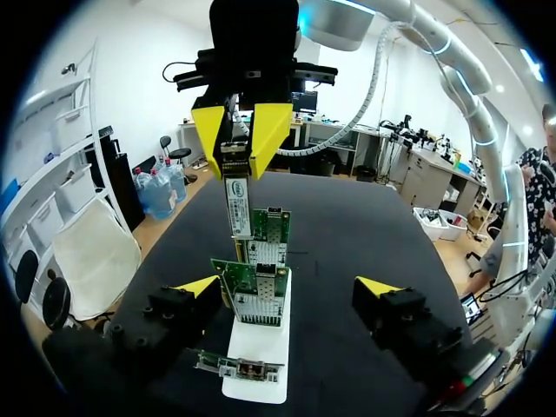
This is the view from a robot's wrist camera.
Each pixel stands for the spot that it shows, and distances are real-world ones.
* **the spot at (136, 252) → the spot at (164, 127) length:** 2061 mm.
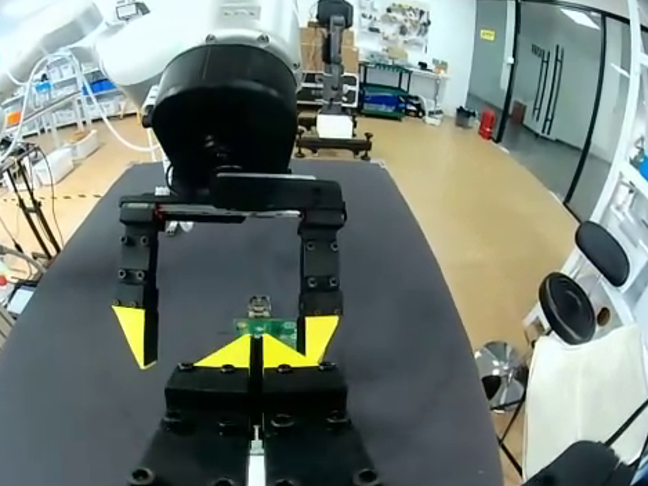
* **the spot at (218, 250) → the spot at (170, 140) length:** 339 mm.
